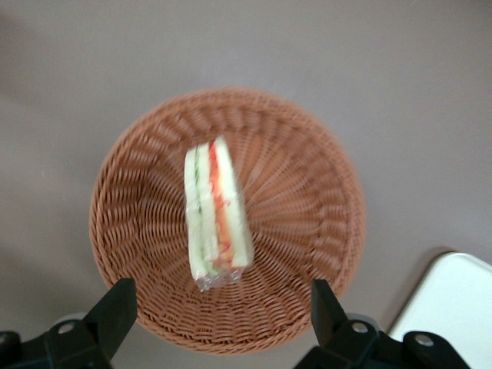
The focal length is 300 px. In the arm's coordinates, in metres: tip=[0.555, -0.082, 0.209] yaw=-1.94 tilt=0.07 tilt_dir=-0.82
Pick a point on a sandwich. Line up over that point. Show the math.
Sandwich: pixel (214, 214)
Going straight down, the gripper lands at: (230, 238)
Gap right in the picture ≈ -0.013 m
Gap up in the picture ≈ 0.019 m
Picture right, in the arm's axes = (cos(yaw), sin(yaw)) = (cos(-1.94), sin(-1.94)) = (-0.361, -0.933)
Picture up, in the arm's axes = (-sin(yaw), cos(yaw)) = (0.933, -0.361)
Move = gap right × picture right + gap up × picture up = -0.013 × (-0.361, -0.933) + 0.019 × (0.933, -0.361) = (0.022, 0.005) m
New position = tip + move = (0.555, -0.082) + (0.022, 0.005) = (0.577, -0.077) m
Distance to move = √(0.022² + 0.005²) = 0.023 m
Lined up to begin with (within 0.02 m)? 0.023 ≥ 0.02, so no
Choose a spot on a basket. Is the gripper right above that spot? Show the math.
Basket: pixel (307, 184)
Going straight down, the gripper lands at: (230, 238)
Gap right in the picture ≈ 0.092 m
Gap up in the picture ≈ 0.034 m
Picture right, in the arm's axes = (cos(yaw), sin(yaw)) = (cos(-1.94), sin(-1.94)) = (-0.361, -0.933)
Picture up, in the arm's axes = (-sin(yaw), cos(yaw)) = (0.933, -0.361)
Move = gap right × picture right + gap up × picture up = 0.092 × (-0.361, -0.933) + 0.034 × (0.933, -0.361) = (-0.001, -0.098) m
New position = tip + move = (0.555, -0.082) + (-0.001, -0.098) = (0.554, -0.180) m
Distance to move = √((-0.001)² + (-0.098)²) = 0.098 m
Lined up (within 0.02 m)? 0.098 ≥ 0.02, so no
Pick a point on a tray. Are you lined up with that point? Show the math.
Tray: pixel (454, 307)
Going straight down, the gripper lands at: (230, 238)
Gap right in the picture ≈ 0.292 m
Gap up in the picture ≈ -0.133 m
Picture right, in the arm's axes = (cos(yaw), sin(yaw)) = (cos(-1.94), sin(-1.94)) = (-0.361, -0.933)
Picture up, in the arm's axes = (-sin(yaw), cos(yaw)) = (0.933, -0.361)
Move = gap right × picture right + gap up × picture up = 0.292 × (-0.361, -0.933) + (-0.133) × (0.933, -0.361) = (-0.230, -0.224) m
New position = tip + move = (0.555, -0.082) + (-0.230, -0.224) = (0.325, -0.306) m
Distance to move = √((-0.230)² + (-0.224)²) = 0.321 m
Lined up (within 0.02 m)? 0.321 ≥ 0.02, so no
